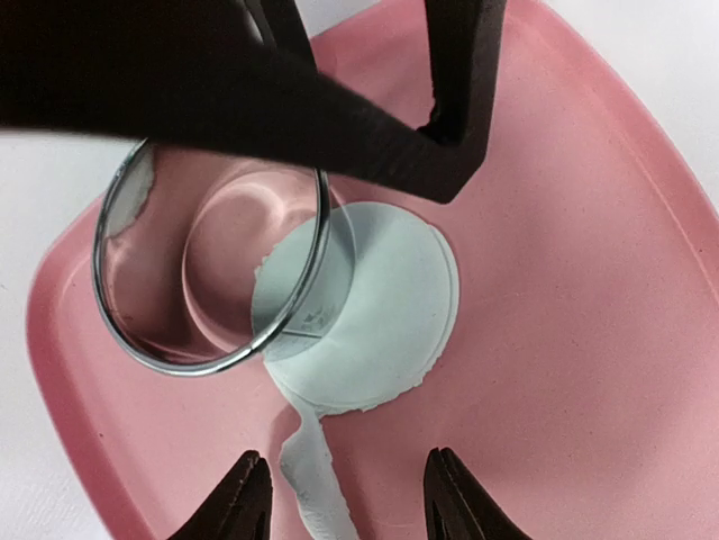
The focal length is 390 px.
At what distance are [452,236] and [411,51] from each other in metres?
0.06

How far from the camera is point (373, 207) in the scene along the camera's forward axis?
0.346ft

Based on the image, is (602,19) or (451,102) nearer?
(451,102)

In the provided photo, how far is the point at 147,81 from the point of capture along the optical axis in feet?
0.06

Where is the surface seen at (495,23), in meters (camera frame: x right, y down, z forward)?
(0.023, -0.039, 0.049)

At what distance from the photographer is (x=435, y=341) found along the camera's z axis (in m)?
0.10

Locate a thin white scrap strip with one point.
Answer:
[312, 478]

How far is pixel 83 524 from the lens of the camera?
110 mm

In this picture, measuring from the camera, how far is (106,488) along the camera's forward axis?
10.4 centimetres

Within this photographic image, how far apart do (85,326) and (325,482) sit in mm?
99

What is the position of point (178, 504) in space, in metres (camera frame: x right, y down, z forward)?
(-0.057, 0.077, 0.103)

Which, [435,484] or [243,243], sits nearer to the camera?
[435,484]

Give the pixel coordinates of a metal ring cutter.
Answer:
[144, 280]

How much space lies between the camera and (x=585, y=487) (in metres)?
0.09

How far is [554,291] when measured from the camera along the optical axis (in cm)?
9.7

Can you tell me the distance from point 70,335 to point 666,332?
20.3cm

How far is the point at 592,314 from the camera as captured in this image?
9.4 centimetres

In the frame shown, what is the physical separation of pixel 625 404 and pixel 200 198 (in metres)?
0.14

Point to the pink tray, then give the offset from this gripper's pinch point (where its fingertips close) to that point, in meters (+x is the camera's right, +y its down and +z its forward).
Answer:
(584,336), offset (0.063, -0.033, 0.000)
